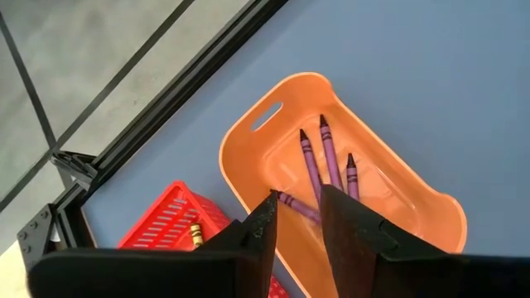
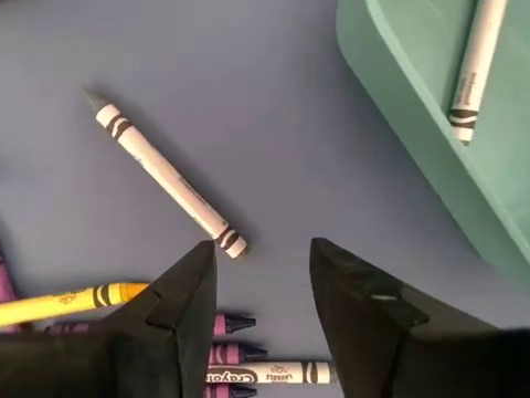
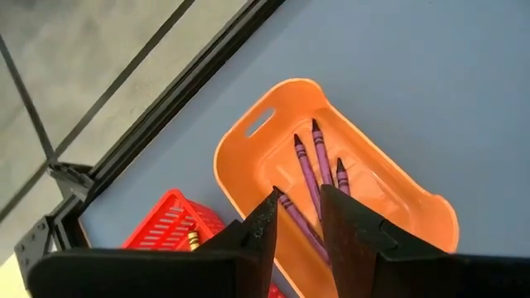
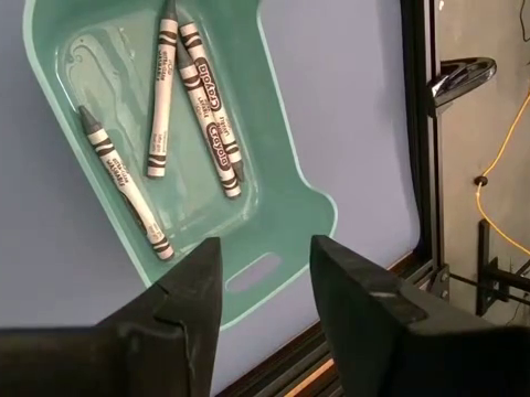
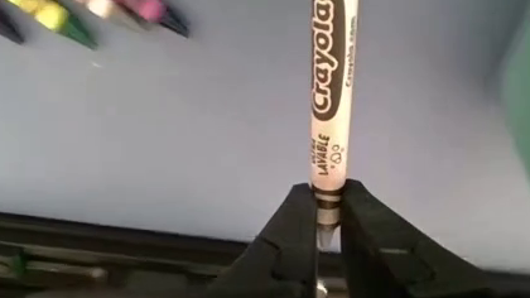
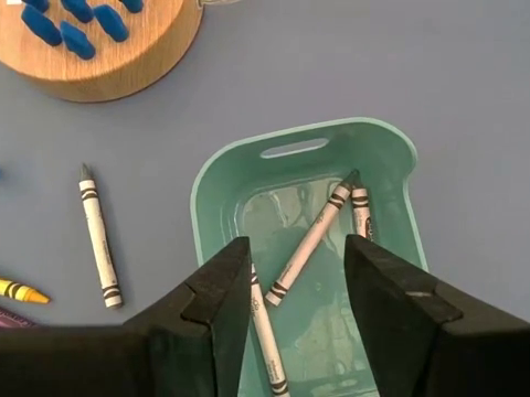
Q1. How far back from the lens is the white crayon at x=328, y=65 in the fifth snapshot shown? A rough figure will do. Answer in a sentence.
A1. The camera is separated from the white crayon at x=328, y=65 in the fifth snapshot shown by 8 cm.

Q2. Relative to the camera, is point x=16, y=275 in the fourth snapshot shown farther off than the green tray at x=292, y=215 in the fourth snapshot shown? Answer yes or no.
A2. No

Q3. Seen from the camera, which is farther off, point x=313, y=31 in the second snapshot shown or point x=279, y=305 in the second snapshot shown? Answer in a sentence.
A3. Checking point x=313, y=31 in the second snapshot shown against point x=279, y=305 in the second snapshot shown, the farther from the camera turns out to be point x=279, y=305 in the second snapshot shown.

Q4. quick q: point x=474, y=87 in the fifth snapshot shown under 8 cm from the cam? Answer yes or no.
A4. No

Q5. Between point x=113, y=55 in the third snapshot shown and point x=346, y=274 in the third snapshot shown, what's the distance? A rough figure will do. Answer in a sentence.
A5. Between point x=113, y=55 in the third snapshot shown and point x=346, y=274 in the third snapshot shown, the distance is 197 cm.

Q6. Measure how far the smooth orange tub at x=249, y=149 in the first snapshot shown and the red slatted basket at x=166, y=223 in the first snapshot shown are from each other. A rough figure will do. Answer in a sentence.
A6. In the real scene, the smooth orange tub at x=249, y=149 in the first snapshot shown and the red slatted basket at x=166, y=223 in the first snapshot shown are separated by 10 cm, point to point.

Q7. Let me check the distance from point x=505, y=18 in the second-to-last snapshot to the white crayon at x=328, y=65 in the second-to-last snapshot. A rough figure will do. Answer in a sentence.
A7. Measured point to point, point x=505, y=18 in the second-to-last snapshot and the white crayon at x=328, y=65 in the second-to-last snapshot are 9 cm apart.

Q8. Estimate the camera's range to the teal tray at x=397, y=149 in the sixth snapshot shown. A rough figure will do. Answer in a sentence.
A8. The distance from the camera to the teal tray at x=397, y=149 in the sixth snapshot shown is 17 cm.

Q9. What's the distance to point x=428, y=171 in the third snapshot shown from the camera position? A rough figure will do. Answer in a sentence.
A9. The range from the camera to point x=428, y=171 in the third snapshot shown is 21 cm.

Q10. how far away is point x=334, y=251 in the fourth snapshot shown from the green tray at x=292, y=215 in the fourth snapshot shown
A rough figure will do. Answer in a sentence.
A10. The straight-line distance between the green tray at x=292, y=215 in the fourth snapshot shown and point x=334, y=251 in the fourth snapshot shown is 12 cm.

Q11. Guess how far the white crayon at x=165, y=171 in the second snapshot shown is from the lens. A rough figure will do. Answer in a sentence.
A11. The camera sees the white crayon at x=165, y=171 in the second snapshot shown at a depth of 14 cm.

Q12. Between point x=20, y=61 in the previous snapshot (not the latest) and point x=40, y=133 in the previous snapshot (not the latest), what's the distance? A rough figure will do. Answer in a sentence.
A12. Measured in 3D, the distance from point x=20, y=61 in the previous snapshot (not the latest) to point x=40, y=133 in the previous snapshot (not the latest) is 3 cm.

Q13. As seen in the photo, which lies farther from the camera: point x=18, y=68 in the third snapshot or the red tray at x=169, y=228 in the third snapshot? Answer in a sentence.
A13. Out of point x=18, y=68 in the third snapshot and the red tray at x=169, y=228 in the third snapshot, the one further from the camera is point x=18, y=68 in the third snapshot.

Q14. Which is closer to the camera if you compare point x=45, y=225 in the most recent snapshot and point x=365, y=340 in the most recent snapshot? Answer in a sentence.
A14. Between point x=45, y=225 in the most recent snapshot and point x=365, y=340 in the most recent snapshot, the one closer to the camera is point x=365, y=340 in the most recent snapshot.

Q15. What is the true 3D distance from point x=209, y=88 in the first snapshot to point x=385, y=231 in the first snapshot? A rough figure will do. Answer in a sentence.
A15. The vector from point x=209, y=88 in the first snapshot to point x=385, y=231 in the first snapshot has a length of 27 cm.

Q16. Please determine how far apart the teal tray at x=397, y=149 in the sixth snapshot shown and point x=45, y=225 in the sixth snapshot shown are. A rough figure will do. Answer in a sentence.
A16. Going straight from the teal tray at x=397, y=149 in the sixth snapshot shown to point x=45, y=225 in the sixth snapshot shown covers 21 cm.

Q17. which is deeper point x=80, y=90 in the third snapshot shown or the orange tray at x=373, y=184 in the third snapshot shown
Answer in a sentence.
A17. Comparing point x=80, y=90 in the third snapshot shown with the orange tray at x=373, y=184 in the third snapshot shown, the object at greater depth is point x=80, y=90 in the third snapshot shown.

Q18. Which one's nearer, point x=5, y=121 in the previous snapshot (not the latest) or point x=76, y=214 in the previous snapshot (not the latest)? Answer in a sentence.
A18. Of the two, point x=5, y=121 in the previous snapshot (not the latest) and point x=76, y=214 in the previous snapshot (not the latest), the one nearest the camera is point x=5, y=121 in the previous snapshot (not the latest).

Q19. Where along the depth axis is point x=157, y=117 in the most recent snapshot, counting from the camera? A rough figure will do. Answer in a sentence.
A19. Point x=157, y=117 in the most recent snapshot is at a depth of 23 cm.

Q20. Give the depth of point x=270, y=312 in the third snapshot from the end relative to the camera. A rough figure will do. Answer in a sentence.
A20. The photo places point x=270, y=312 in the third snapshot from the end at a depth of 27 cm.

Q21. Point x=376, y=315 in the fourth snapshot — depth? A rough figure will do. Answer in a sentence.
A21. Along the camera's viewing axis, point x=376, y=315 in the fourth snapshot is 7 cm out.

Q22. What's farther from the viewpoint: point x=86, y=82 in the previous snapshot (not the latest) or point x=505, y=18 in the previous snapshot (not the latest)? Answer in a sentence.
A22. Comparing how far point x=86, y=82 in the previous snapshot (not the latest) and point x=505, y=18 in the previous snapshot (not the latest) are from the camera, the farther is point x=86, y=82 in the previous snapshot (not the latest).

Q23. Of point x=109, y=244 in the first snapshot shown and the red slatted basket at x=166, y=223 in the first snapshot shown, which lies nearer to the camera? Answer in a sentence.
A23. Of point x=109, y=244 in the first snapshot shown and the red slatted basket at x=166, y=223 in the first snapshot shown, nearest the camera position is the red slatted basket at x=166, y=223 in the first snapshot shown.

